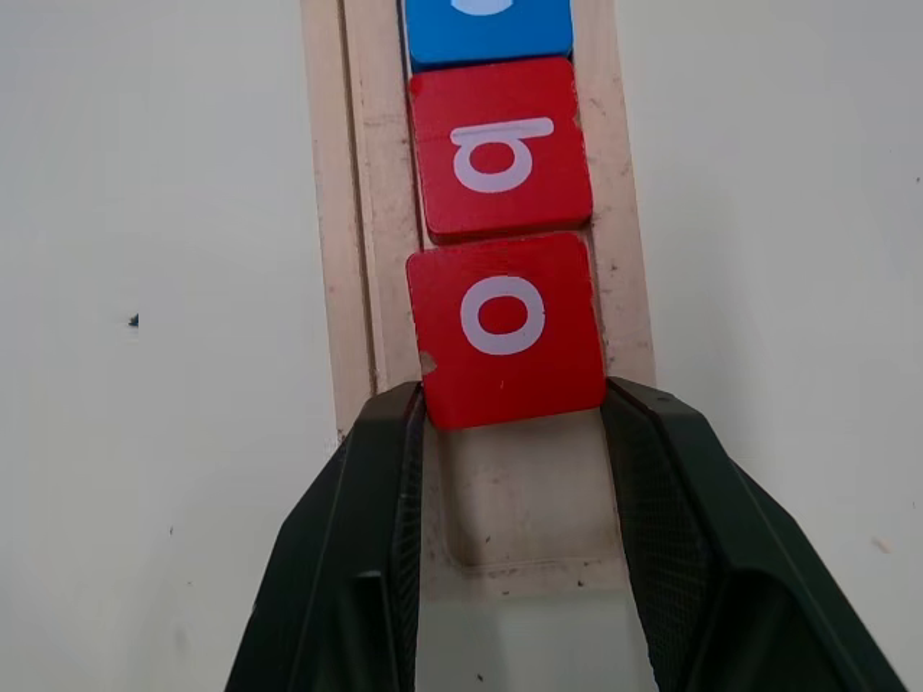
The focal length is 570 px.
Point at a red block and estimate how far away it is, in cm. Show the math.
Position in the image: (501, 159)
Edge pixels: (490, 66), (510, 230)
Size in pixels = sqrt((510 - 490)^2 + (230 - 66)^2) = 165 px
Physical size: about 3.2 cm
Distance = focal length * physical size / size in pixels = 570 * 3.2 / 165 = 11.1 cm
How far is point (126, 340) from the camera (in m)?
0.114
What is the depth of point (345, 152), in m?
0.113
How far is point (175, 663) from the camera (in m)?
0.112
